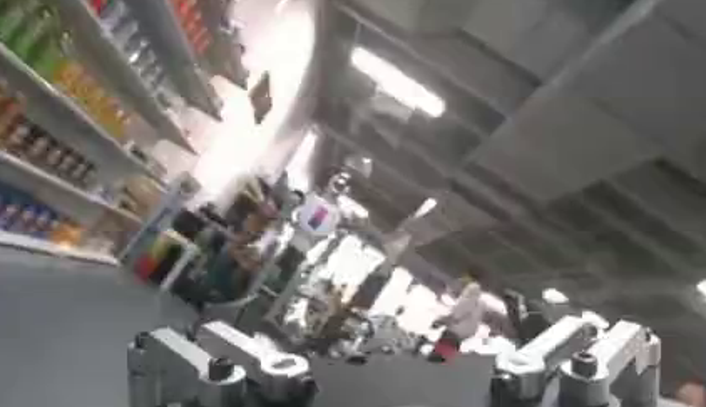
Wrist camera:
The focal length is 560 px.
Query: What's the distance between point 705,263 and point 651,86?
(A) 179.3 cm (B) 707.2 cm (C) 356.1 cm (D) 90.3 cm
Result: C
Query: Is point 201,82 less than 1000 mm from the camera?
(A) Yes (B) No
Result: B
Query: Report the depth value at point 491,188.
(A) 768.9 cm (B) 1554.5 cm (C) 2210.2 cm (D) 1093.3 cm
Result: A
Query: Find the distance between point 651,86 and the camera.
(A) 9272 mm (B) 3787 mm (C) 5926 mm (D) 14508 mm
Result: B
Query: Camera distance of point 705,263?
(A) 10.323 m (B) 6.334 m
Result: B
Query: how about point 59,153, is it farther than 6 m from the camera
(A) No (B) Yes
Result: A
